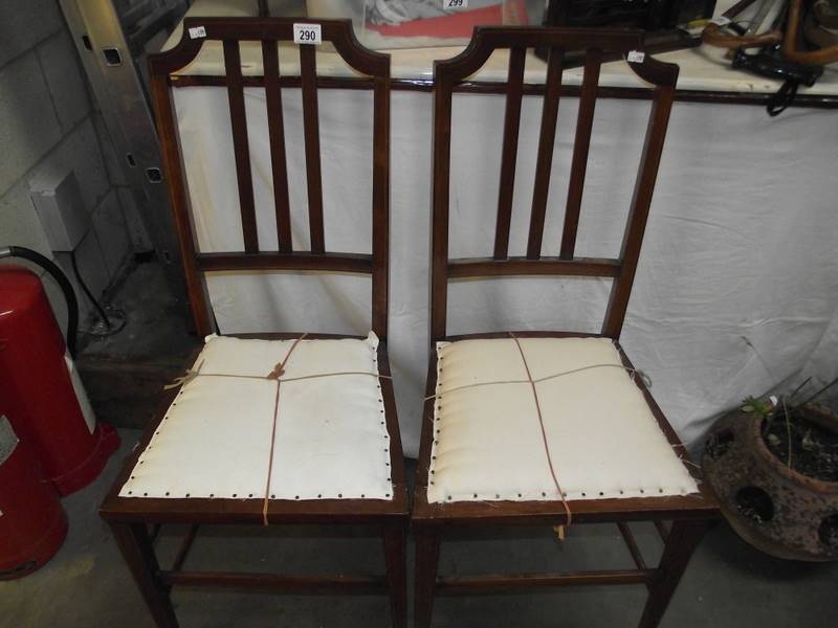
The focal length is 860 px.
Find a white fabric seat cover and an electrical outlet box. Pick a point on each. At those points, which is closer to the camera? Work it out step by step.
White fabric seat cover: at (243, 425), depth ≈ 121.0 cm
Electrical outlet box: at (60, 208), depth ≈ 157.3 cm
Compare the depths: 121.0 < 157.3
Answer: white fabric seat cover
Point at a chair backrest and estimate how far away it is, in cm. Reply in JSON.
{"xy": [271, 87], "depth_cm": 121.1}
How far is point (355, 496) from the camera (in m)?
1.150
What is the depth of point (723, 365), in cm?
159.0
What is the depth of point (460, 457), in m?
1.181
